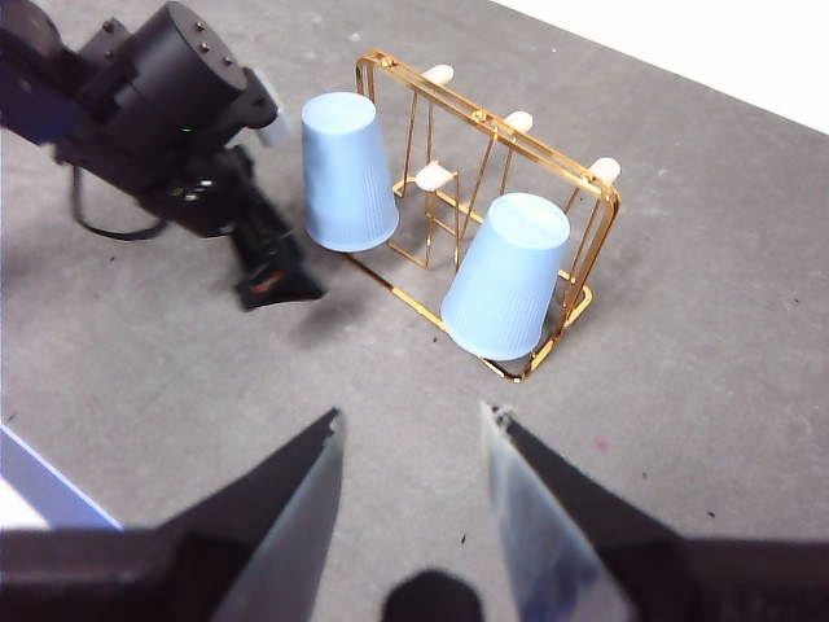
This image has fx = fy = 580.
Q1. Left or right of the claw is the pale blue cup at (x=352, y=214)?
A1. Left!

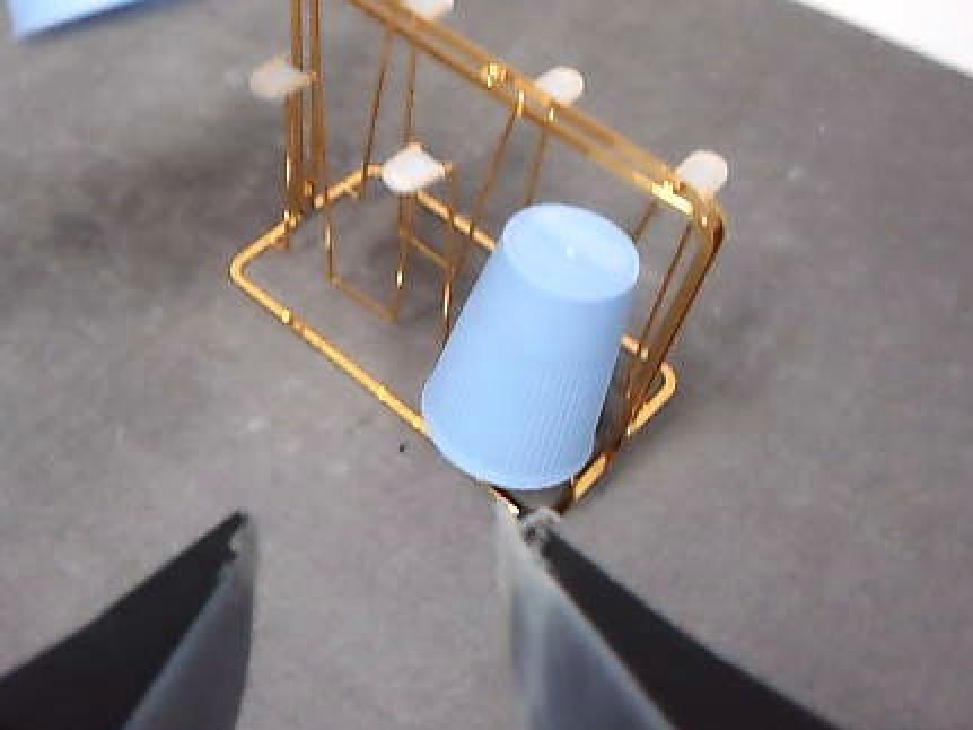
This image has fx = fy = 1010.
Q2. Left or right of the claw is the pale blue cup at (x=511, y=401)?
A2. Right!

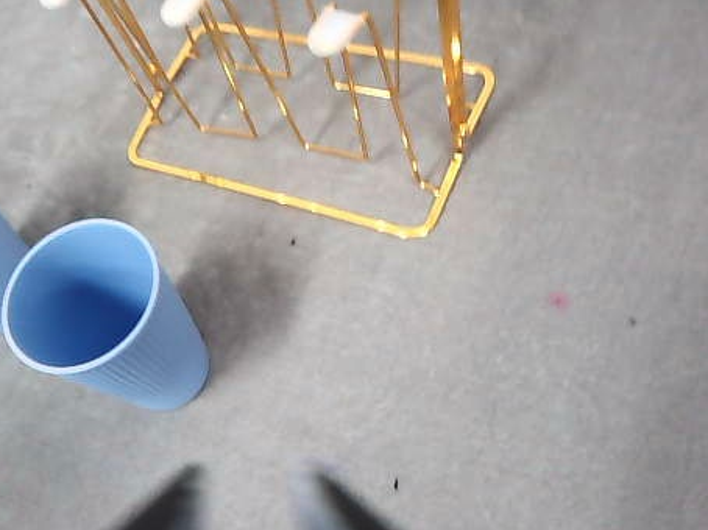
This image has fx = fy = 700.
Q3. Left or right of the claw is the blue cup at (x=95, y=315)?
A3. Left!

